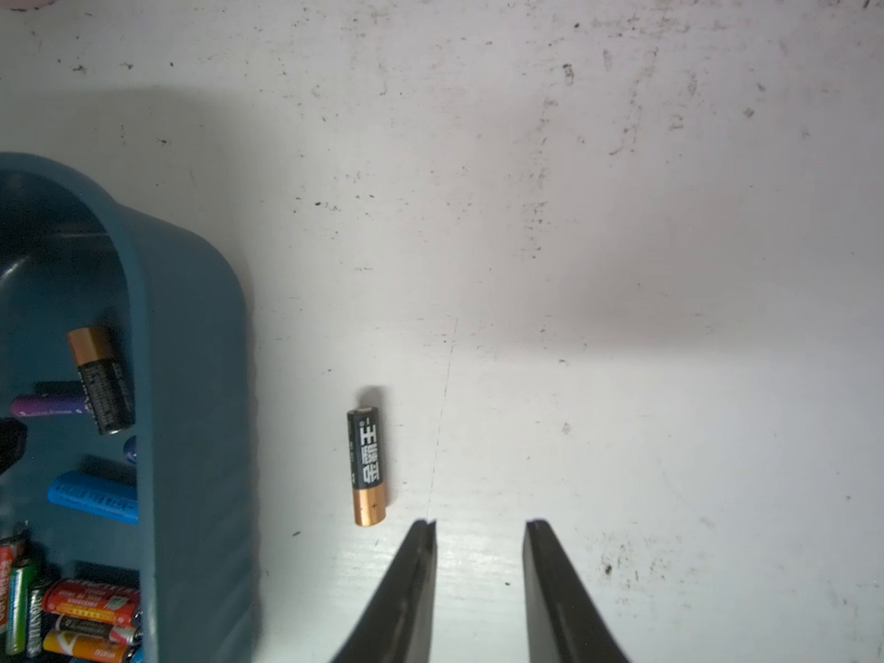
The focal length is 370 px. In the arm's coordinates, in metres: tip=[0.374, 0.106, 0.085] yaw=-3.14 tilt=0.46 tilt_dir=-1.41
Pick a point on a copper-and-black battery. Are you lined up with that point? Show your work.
Copper-and-black battery: pixel (365, 431)
Where the gripper would land: (486, 445)
Gap right in the picture: about -0.054 m
Gap up in the picture: about 0.007 m
Picture right, in the arm's axes = (cos(yaw), sin(yaw)) = (cos(-3.14), sin(-3.14)) = (-1.000, -0.002)
Picture up, in the arm's axes = (-sin(yaw), cos(yaw)) = (0.002, -1.000)
Move = gap right * picture right + gap up * picture up = -0.054 * (-1.000, -0.002) + 0.007 * (0.002, -1.000) = (0.054, -0.007) m
Target = tip + move = (0.374, 0.106) + (0.054, -0.007) = (0.428, 0.099) m
Length of the move = sqrt(0.054^2 + (-0.007)^2) = 0.054 m
Lined up (within 0.02 m)? 0.054 >= 0.02, so no
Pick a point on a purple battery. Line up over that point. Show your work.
Purple battery: pixel (41, 404)
Where the gripper would land: (486, 445)
Gap right in the picture: about -0.220 m
Gap up in the picture: about 0.013 m
Picture right, in the arm's axes = (cos(yaw), sin(yaw)) = (cos(-3.14), sin(-3.14)) = (-1.000, -0.002)
Picture up, in the arm's axes = (-sin(yaw), cos(yaw)) = (0.002, -1.000)
Move = gap right * picture right + gap up * picture up = -0.220 * (-1.000, -0.002) + 0.013 * (0.002, -1.000) = (0.220, -0.013) m
Target = tip + move = (0.374, 0.106) + (0.220, -0.013) = (0.594, 0.093) m
Length of the move = sqrt(0.220^2 + (-0.013)^2) = 0.220 m
Lined up already (within 0.02 m)? 0.220 >= 0.02, so no
